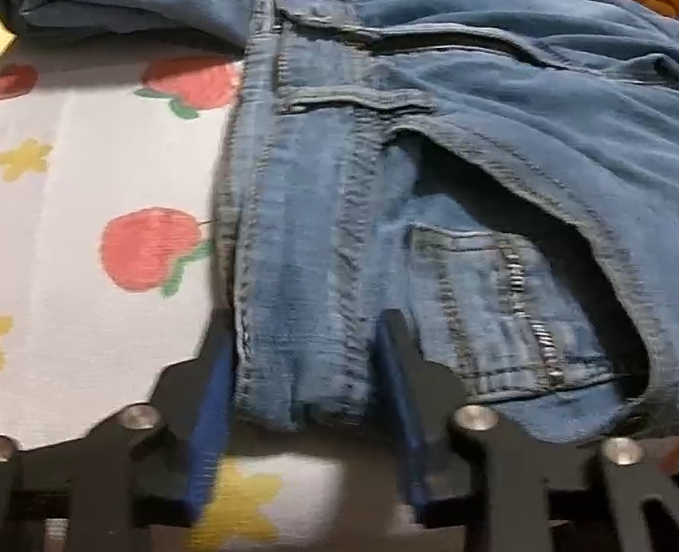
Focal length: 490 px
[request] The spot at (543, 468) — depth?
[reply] 7.1 centimetres
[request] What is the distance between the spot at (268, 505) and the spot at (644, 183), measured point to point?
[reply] 19.4 centimetres
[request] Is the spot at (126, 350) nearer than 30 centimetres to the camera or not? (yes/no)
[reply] yes
